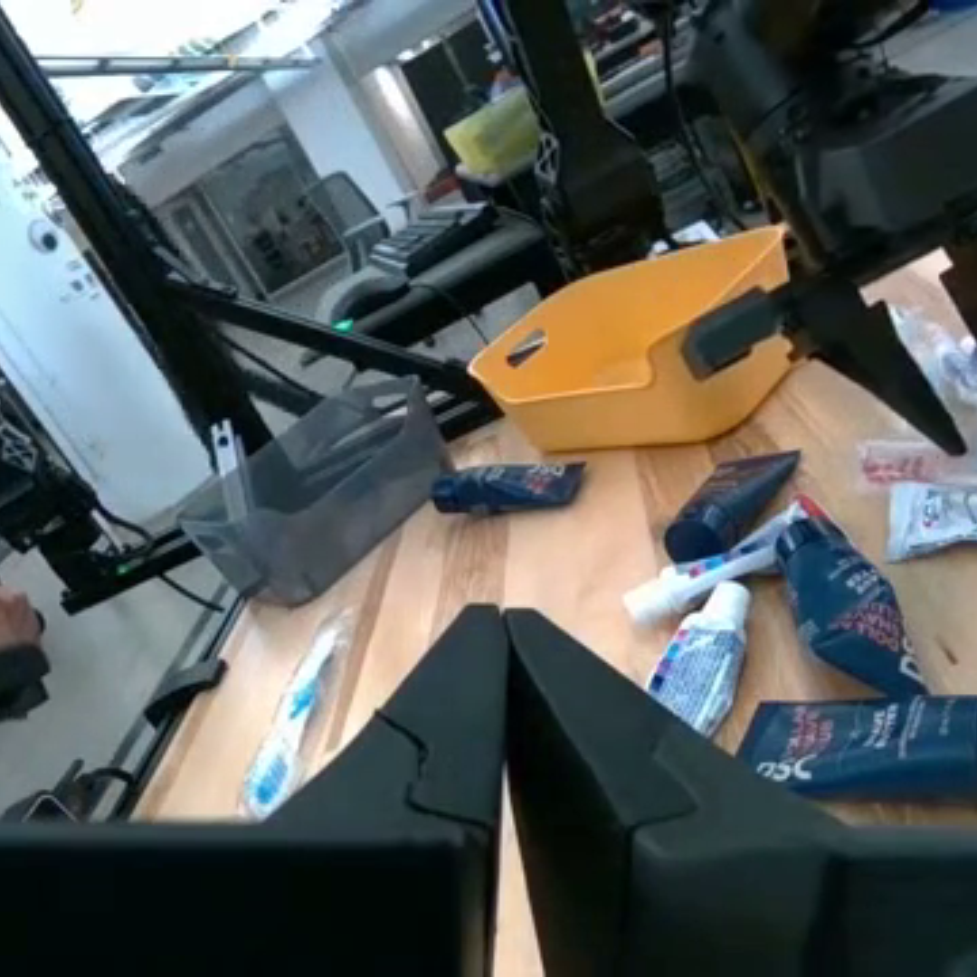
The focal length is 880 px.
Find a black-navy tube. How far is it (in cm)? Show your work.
Location: (934, 747)
Edge pixels: (915, 698), (915, 799)
Size in the image = 799 - 698 = 101 px
True size: about 2.9 cm
Depth = focal length * true size / size in the image = 880 * 2.9 / 101 = 25.3 cm
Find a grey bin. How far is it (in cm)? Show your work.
Location: (283, 541)
Edge pixels: (219, 568), (433, 420)
Size in the image = sqrt((433 - 219)^2 + (568 - 420)^2) = 260 px
True size: about 20.0 cm
Depth = focal length * true size / size in the image = 880 * 20.0 / 260 = 67.7 cm
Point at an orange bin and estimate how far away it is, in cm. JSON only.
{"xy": [584, 351], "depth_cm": 70.0}
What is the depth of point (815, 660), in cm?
33.5
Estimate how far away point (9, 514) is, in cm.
86.8
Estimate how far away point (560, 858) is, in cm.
7.6
